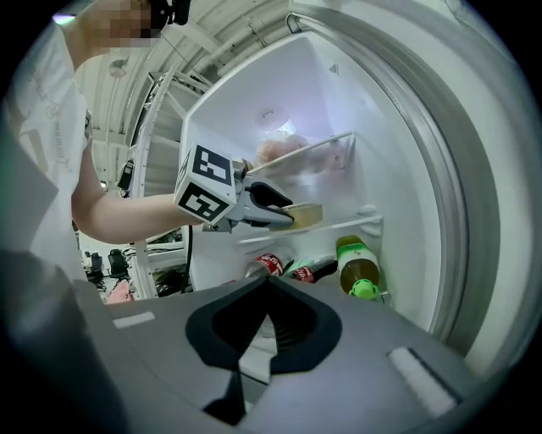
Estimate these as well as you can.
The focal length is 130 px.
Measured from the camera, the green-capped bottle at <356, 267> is 22.1 centimeters away.
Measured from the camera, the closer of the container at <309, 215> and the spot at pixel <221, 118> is the container at <309, 215>.
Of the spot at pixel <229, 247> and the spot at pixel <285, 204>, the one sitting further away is the spot at pixel <229, 247>.
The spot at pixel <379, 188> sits 20.4 centimeters from the camera.
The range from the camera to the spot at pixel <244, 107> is 33.5 centimeters.
